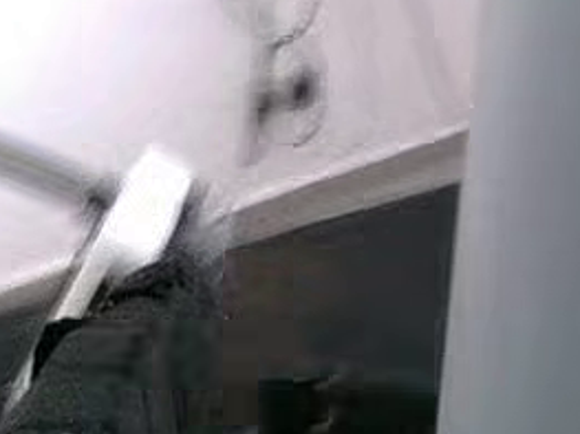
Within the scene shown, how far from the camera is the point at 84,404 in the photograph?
0.254ft

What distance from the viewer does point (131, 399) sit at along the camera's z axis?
0.080m

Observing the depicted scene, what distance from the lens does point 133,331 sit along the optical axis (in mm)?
89

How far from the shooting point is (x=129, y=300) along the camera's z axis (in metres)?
0.103

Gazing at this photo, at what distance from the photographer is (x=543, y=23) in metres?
0.066

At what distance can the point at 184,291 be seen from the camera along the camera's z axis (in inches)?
4.14

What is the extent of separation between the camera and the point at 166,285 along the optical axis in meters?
0.108
